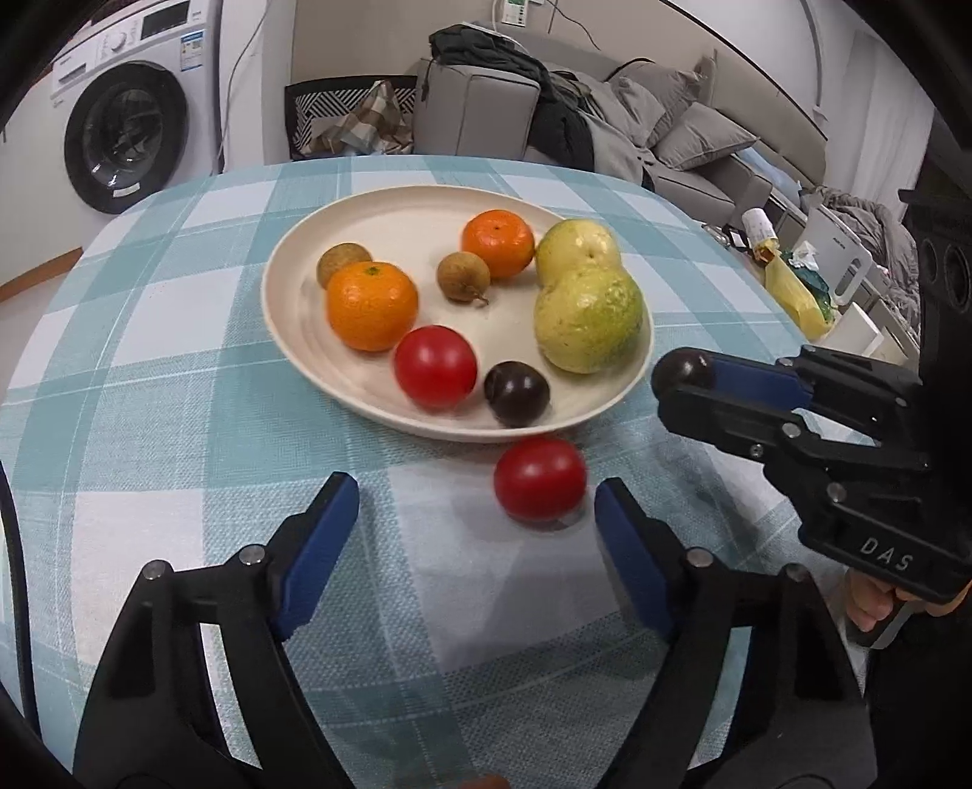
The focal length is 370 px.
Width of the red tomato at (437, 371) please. 3.1 cm
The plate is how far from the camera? 22.6 cm
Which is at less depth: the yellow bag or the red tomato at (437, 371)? the red tomato
